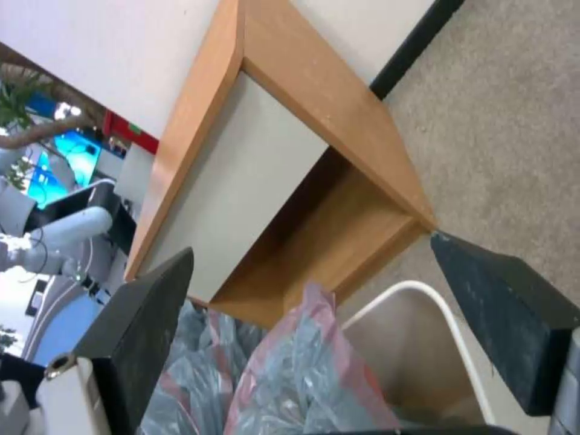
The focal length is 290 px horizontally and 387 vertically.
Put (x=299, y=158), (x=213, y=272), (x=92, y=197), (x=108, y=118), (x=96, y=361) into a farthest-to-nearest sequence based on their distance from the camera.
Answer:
1. (x=92, y=197)
2. (x=108, y=118)
3. (x=213, y=272)
4. (x=299, y=158)
5. (x=96, y=361)

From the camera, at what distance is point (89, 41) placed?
64.4 cm

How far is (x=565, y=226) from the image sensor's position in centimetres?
42.2

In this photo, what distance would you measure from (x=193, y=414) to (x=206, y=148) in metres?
0.533

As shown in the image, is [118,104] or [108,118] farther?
[108,118]

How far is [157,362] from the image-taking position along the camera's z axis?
0.093m

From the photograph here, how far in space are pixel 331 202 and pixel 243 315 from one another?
297 mm

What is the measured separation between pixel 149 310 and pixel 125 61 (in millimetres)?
740

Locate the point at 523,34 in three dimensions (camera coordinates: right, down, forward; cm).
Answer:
(44.6, -26.6, 56.0)

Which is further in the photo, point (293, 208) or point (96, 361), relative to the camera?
point (293, 208)

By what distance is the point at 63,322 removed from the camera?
461.6 centimetres

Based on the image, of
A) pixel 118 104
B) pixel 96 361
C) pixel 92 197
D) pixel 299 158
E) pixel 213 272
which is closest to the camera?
pixel 96 361

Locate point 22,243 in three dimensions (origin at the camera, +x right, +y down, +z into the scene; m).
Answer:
(-1.385, 0.091, 1.507)

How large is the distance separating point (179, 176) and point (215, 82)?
109mm

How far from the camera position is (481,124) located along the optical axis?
0.575 meters

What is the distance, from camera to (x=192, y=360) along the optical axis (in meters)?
0.756

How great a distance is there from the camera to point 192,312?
43.26 inches

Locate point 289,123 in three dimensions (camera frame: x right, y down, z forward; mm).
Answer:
(-1, -99, 404)

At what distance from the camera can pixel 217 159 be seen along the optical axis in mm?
421

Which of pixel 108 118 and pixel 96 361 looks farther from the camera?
pixel 108 118

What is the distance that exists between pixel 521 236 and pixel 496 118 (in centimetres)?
18.9

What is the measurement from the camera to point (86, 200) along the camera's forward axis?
182.5 centimetres

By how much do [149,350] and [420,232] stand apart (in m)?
0.596
